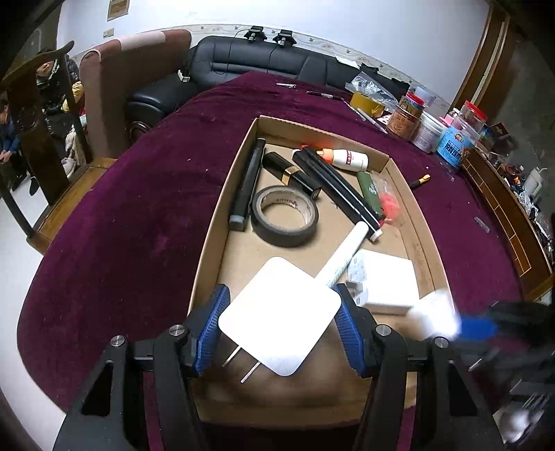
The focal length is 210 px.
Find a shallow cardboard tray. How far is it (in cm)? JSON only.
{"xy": [324, 393], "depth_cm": 11.0}
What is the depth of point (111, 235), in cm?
13.6
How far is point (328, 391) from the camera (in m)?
0.11
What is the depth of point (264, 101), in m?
0.37
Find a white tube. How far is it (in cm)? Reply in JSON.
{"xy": [328, 276], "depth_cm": 14.9}
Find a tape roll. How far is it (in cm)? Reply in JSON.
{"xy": [282, 237], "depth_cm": 16.2}
